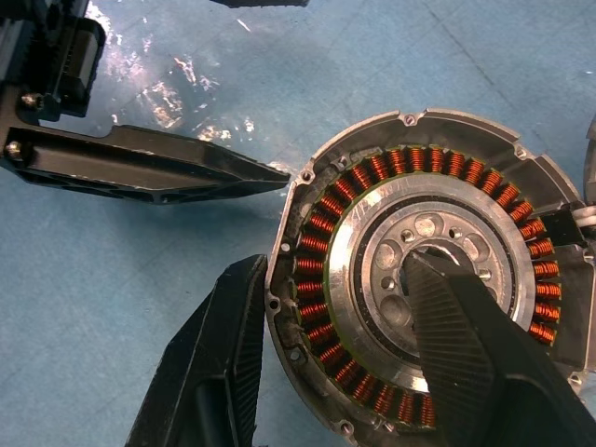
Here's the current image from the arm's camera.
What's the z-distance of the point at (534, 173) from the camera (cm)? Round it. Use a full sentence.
The estimated depth of the point at (534, 173) from the camera is 11 centimetres.
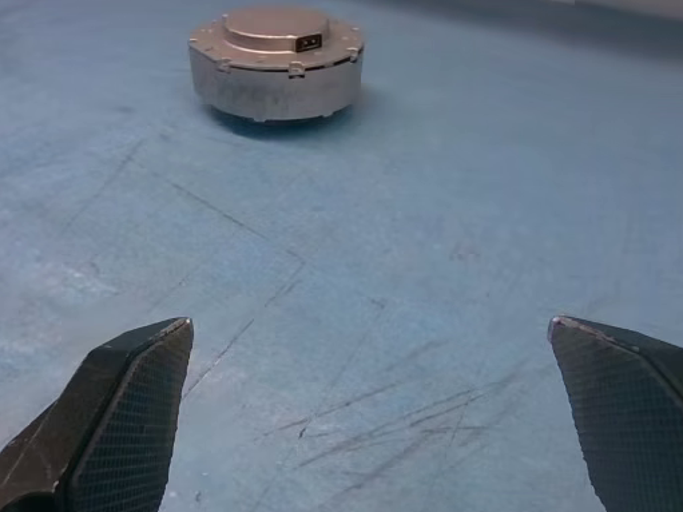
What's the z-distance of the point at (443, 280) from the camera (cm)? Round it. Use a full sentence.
The estimated depth of the point at (443, 280) from the camera is 21 centimetres.
